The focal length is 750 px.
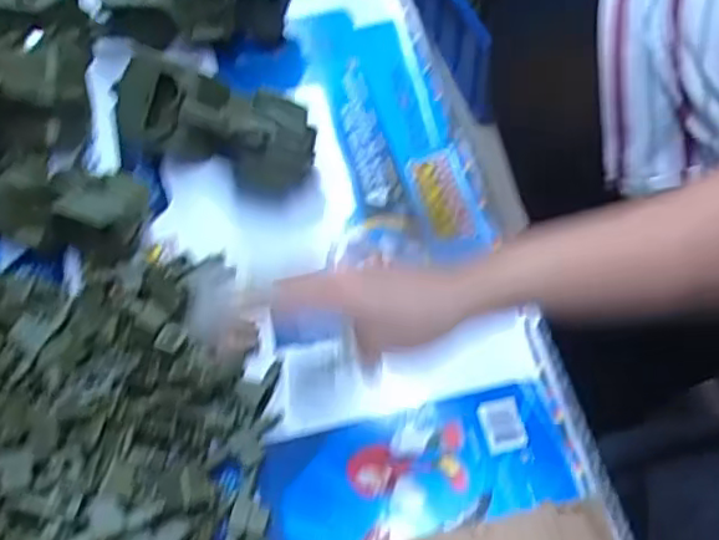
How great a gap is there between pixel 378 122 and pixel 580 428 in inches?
12.34

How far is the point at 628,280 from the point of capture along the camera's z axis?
37.6 centimetres

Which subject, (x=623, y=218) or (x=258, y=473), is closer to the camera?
(x=623, y=218)

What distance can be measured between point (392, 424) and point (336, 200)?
35.4 centimetres

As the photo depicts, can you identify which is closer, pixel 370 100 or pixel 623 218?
pixel 623 218

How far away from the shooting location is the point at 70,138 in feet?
2.180

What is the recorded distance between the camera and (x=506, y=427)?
21.05 inches

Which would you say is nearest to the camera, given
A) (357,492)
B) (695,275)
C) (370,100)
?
(695,275)

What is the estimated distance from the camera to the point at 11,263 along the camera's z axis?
0.614 meters

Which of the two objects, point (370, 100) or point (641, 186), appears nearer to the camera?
point (641, 186)

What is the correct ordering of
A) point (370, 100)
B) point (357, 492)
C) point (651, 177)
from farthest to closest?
point (370, 100) > point (651, 177) > point (357, 492)

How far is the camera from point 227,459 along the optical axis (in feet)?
1.715

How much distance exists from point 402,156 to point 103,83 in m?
0.272

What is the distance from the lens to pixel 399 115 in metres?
0.666

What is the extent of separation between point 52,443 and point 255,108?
0.934ft

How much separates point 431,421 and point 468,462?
39 mm

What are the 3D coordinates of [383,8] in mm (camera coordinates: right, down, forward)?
(25, -272, 778)

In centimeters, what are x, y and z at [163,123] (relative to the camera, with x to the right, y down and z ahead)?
(-16.3, -12.1, 62.2)

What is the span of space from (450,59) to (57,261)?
1193 millimetres

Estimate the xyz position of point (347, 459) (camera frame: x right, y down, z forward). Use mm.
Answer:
(-8, 134, 529)

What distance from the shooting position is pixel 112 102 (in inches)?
25.17

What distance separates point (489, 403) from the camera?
543 millimetres

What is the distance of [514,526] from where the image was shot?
49.8cm
